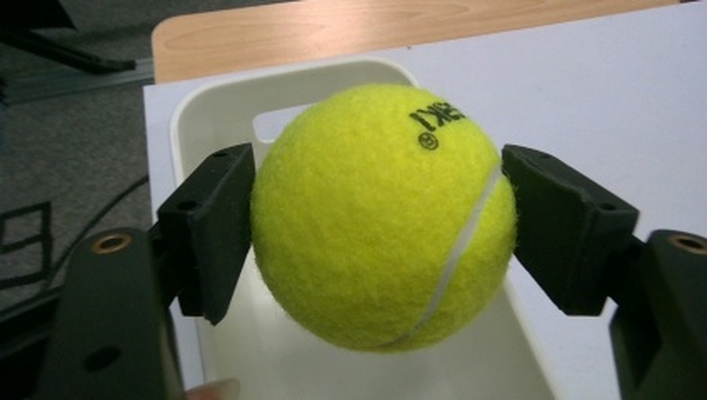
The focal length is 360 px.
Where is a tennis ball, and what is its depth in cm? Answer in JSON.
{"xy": [384, 204], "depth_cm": 7.5}
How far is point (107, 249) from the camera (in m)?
0.070
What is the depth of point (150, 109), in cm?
25.3
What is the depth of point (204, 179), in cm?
8.5
